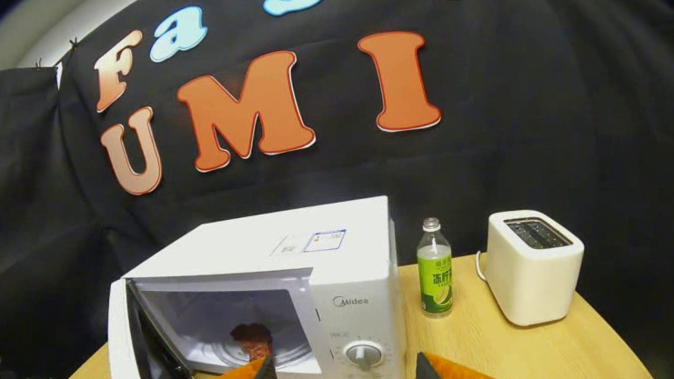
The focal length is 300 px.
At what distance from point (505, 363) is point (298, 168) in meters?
0.664

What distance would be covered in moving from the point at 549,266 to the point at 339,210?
0.358 m

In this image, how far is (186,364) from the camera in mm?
360

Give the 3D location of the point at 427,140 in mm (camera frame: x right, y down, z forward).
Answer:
(224, -145, 695)

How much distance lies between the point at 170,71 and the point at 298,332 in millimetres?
864

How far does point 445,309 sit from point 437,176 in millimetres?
382

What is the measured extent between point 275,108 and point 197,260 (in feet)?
1.672

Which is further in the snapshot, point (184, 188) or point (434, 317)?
point (184, 188)

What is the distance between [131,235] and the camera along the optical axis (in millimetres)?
800

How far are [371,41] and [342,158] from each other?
0.367 m

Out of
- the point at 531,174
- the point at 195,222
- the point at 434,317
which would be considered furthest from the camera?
the point at 195,222

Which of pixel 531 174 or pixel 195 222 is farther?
pixel 195 222

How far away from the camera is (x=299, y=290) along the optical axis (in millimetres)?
275

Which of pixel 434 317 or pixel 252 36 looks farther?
pixel 252 36

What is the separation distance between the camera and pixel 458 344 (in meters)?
0.375

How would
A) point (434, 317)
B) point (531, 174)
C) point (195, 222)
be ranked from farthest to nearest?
point (195, 222) > point (531, 174) > point (434, 317)

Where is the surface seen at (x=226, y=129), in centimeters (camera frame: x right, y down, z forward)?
(-30.0, -19.5, 74.0)

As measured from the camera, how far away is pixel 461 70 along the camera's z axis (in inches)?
25.48

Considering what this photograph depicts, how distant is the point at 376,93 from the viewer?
686 mm

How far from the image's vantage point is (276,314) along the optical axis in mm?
503

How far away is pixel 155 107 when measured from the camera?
71.5 cm

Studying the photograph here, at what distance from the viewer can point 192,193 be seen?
772mm

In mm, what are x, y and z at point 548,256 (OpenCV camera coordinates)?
(315, 99, 335)
